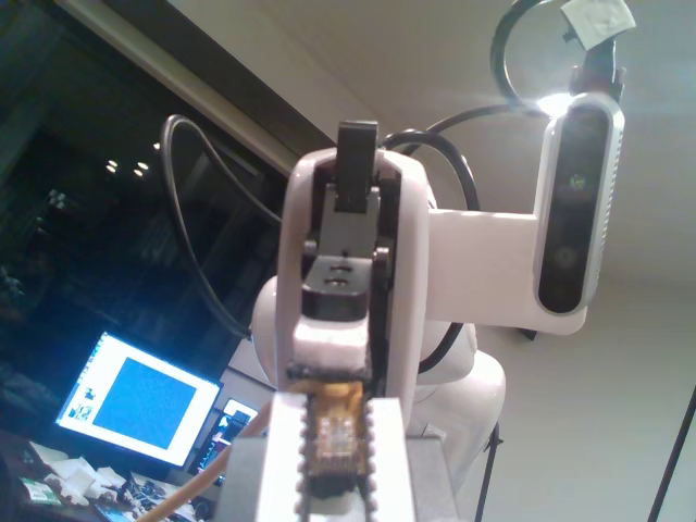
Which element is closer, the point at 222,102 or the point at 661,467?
the point at 661,467

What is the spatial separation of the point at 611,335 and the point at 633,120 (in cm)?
107.1

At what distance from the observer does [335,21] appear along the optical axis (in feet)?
7.35

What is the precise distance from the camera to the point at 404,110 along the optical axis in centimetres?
253.0

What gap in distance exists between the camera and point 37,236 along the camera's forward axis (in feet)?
8.11

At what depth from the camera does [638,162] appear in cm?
222.8

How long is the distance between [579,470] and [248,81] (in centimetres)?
191.6

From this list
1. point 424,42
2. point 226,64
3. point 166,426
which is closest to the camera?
point 166,426

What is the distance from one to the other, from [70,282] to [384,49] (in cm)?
144.3

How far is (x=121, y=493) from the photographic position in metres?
1.74

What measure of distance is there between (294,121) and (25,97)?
0.96 meters

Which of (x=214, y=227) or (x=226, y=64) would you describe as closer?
(x=226, y=64)

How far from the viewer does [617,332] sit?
109.94 inches

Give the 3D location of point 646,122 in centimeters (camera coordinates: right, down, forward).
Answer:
(91.1, -44.0, 205.1)

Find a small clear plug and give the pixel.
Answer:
(332, 434)

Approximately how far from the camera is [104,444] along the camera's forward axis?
1850 millimetres

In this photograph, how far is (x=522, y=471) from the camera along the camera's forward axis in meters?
2.70

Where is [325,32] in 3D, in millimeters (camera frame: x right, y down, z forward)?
(-82, -810, 2310)
